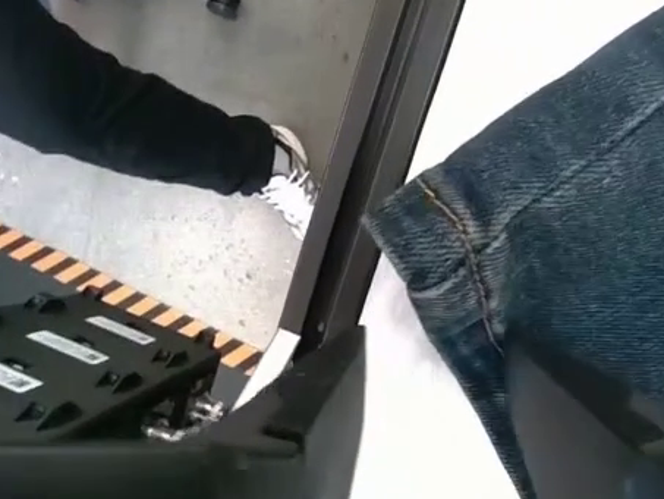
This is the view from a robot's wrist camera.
1. In gripper coordinates, how is the garment near (x=626, y=235) offset from the fingertips? (Unit: mm)
40 millimeters right, 27 millimeters up, 0 millimeters forward
